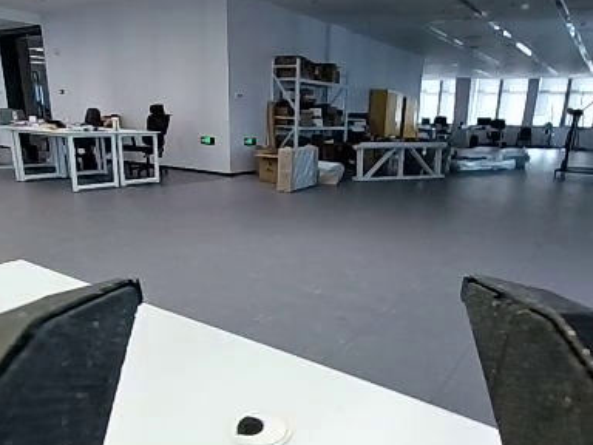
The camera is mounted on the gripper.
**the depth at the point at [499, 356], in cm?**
Roughly 8.2 cm from the viewpoint.

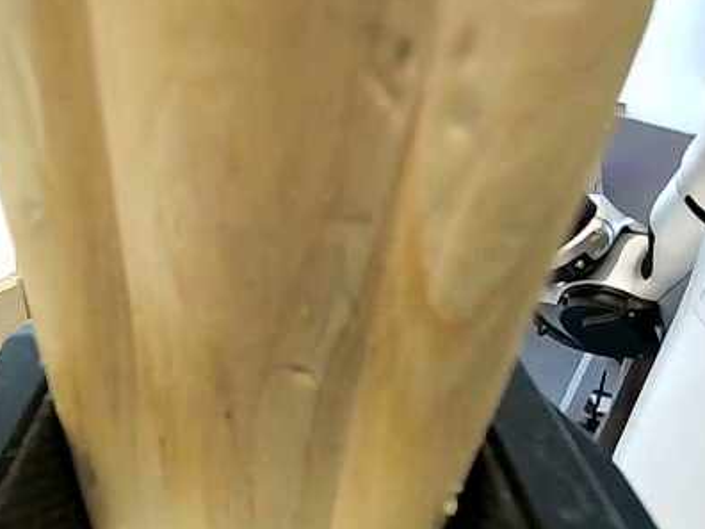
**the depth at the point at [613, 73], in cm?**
Roughly 4.9 cm from the viewpoint.

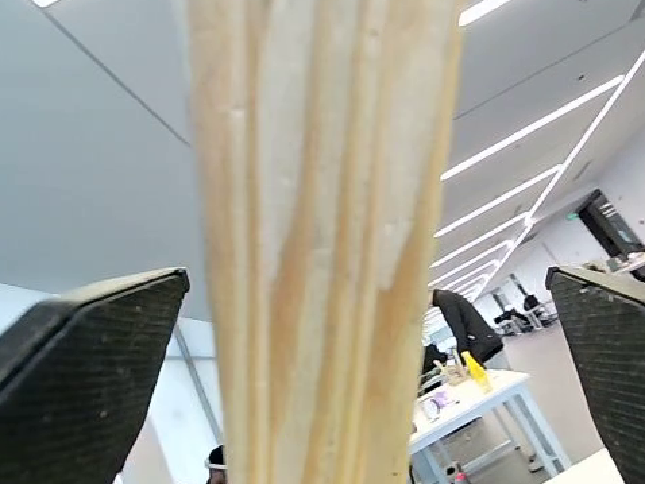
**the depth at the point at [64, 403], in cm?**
Roughly 6.9 cm from the viewpoint.

